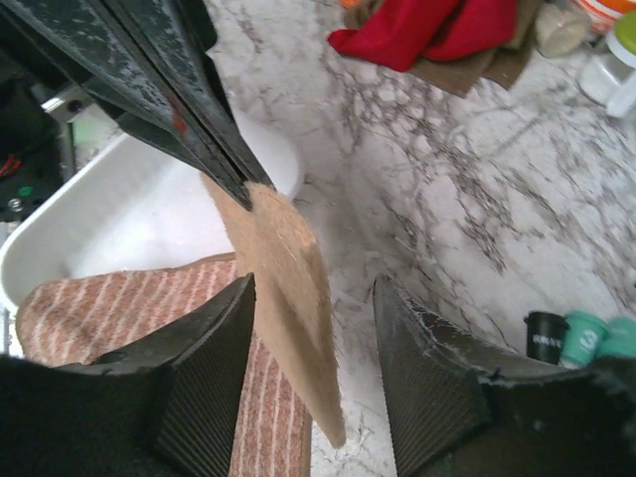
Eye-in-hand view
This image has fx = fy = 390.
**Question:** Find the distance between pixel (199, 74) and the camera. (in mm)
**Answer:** Somewhere near 123 mm.

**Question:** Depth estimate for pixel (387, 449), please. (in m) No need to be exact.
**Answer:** It's 0.31 m away.

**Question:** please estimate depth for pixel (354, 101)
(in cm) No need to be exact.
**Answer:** The camera is 47 cm from pixel (354, 101).

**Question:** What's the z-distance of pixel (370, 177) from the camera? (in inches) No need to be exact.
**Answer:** Maybe 17 in.

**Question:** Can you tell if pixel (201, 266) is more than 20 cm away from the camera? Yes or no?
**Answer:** yes

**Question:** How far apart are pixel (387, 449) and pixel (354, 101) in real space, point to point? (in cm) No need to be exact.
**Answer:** approx 37 cm

